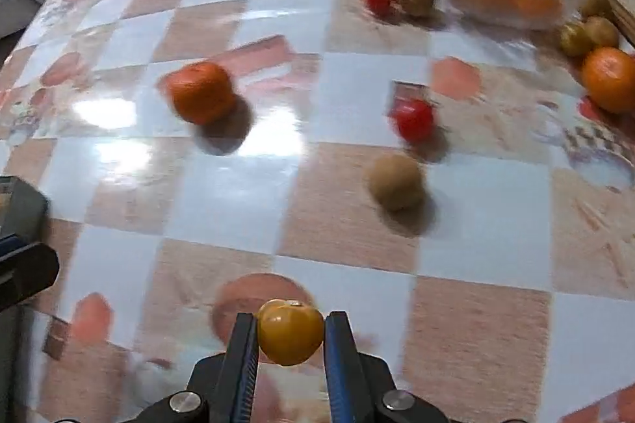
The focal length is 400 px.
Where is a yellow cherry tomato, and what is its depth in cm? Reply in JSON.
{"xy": [289, 325], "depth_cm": 11.6}
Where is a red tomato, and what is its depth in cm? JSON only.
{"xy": [412, 114], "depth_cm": 17.8}
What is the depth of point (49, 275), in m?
0.141
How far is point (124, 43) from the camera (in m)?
0.289
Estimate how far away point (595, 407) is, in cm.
12.4
